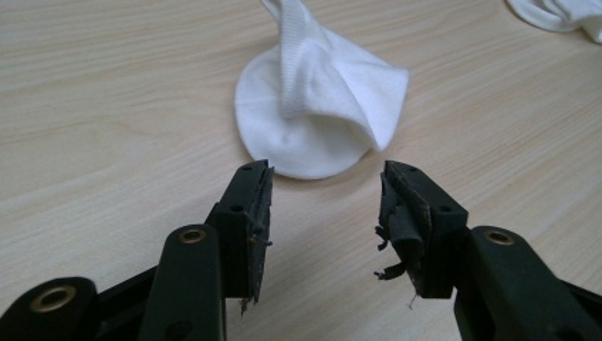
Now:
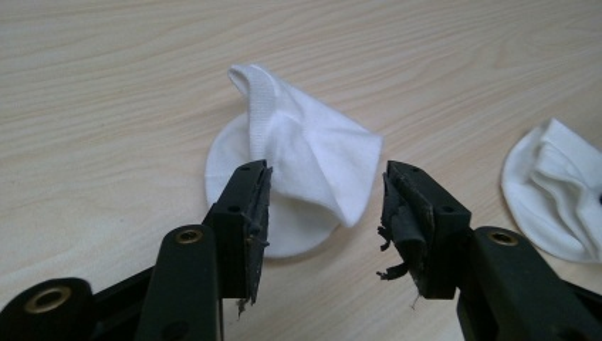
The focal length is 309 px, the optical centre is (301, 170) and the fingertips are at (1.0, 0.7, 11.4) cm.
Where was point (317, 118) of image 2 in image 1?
[344, 51]
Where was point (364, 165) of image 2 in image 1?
[391, 94]
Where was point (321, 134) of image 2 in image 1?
[349, 65]
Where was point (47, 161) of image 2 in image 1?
[79, 89]
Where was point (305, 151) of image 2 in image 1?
[336, 75]
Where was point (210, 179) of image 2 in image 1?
[240, 105]
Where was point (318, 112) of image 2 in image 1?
[345, 47]
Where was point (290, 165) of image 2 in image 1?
[323, 84]
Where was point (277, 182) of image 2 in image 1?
[310, 100]
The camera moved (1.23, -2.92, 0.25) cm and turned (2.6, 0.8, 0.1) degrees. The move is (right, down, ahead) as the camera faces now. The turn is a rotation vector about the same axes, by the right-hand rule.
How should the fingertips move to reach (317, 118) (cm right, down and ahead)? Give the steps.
Match in image 1: (344, 51)
Lens distortion: small
With the camera's turn undone = (344, 51) rotated by (-2.6, -0.8, -0.1) degrees = (339, 67)
Parallax in y = 67 − 118 = -51 px
Pixels from centre = 67 − 170 = -103 px
Depth = (focal length × move down − pixels from centre × move ahead) / parallax = (309 × (-2.92) − (-103) × 0.25) / (-51) = (-902.28 − (-25.75)) / (-51) = -876.53 / (-51) = 17.2 cm
Right of the camera = (x − centre x) × depth / focal length = (317 − 301) × 17.2 / 309 = 0.9 cm
Down from the camera = (y − centre y) × depth / focal length = (118 − 170) × 17.2 / 309 = -2.9 cm
From the fingertips = (right, down, depth) − fingertips = (0.9, -2.9, 17.2) − (1.0, 0.7, 11.4) = (-0.1, -3.6, 5.8) cm
Between the fingers? no
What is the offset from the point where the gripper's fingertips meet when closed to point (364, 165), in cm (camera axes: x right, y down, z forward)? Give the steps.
Match in image 1: (391, 94)
Lens distortion: small
With the camera's turn undone = (391, 94) rotated by (-2.6, -0.8, -0.1) degrees = (385, 109)
Parallax in y = 109 − 165 = -56 px
Pixels from centre = 109 − 170 = -61 px
Depth = (focal length × move down − pixels from centre × move ahead) / parallax = (309 × (-2.92) − (-61) × 0.25) / (-56) = (-902.28 − (-15.25)) / (-56) = -887.03 / (-56) = 15.8 cm
Right of the camera = (x − centre x) × depth / focal length = (364 − 301) × 15.8 / 309 = 3.2 cm
Down from the camera = (y − centre y) × depth / focal length = (165 − 170) × 15.8 / 309 = -0.3 cm
From the fingertips = (right, down, depth) − fingertips = (3.2, -0.3, 15.8) − (1.0, 0.7, 11.4) = (2.2, -1.0, 4.4) cm
Between the fingers? no
